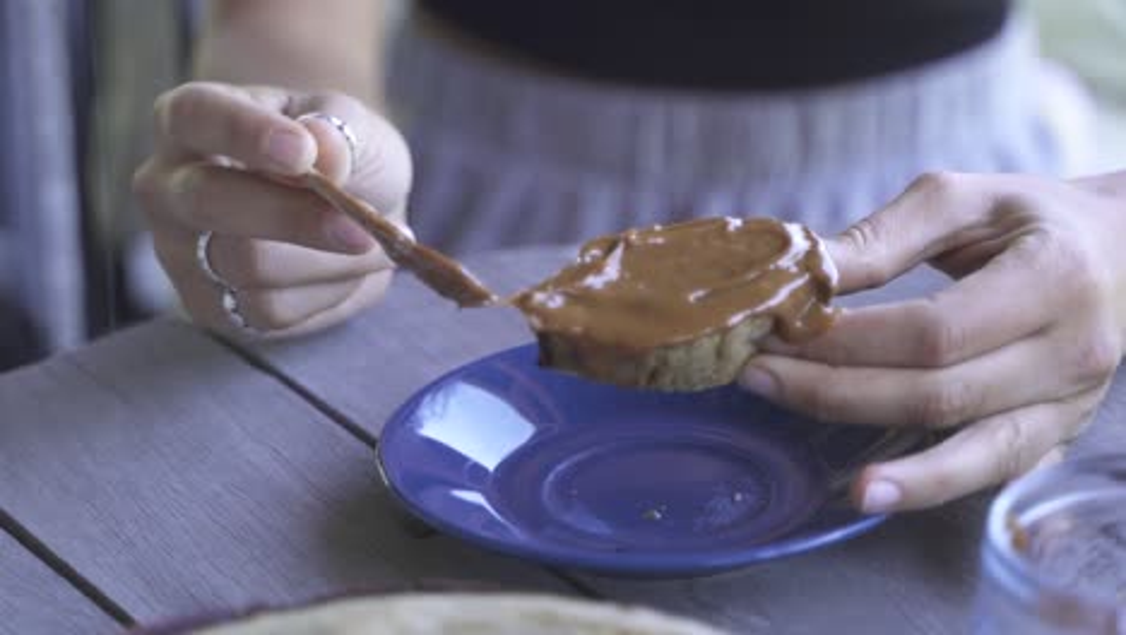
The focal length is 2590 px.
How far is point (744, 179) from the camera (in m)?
1.113
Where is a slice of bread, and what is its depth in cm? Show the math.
Position in the image: (682, 301)
Edge pixels: (532, 328), (836, 273)
Span in pixels = sqrt((836 - 532)^2 + (328 - 273)^2) = 309 px
True span ≈ 8.5 cm
Distance = focal length * true span / span in pixels = 2590 * 8.5 / 309 = 71.2 cm
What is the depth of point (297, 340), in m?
0.838
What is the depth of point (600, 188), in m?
1.114
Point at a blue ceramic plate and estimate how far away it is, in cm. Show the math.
Position in the image: (621, 472)
Edge pixels: (381, 448), (910, 448)
Span in pixels = 910 - 381 = 529 px
True span ≈ 15.3 cm
Distance = focal length * true span / span in pixels = 2590 * 15.3 / 529 = 74.9 cm
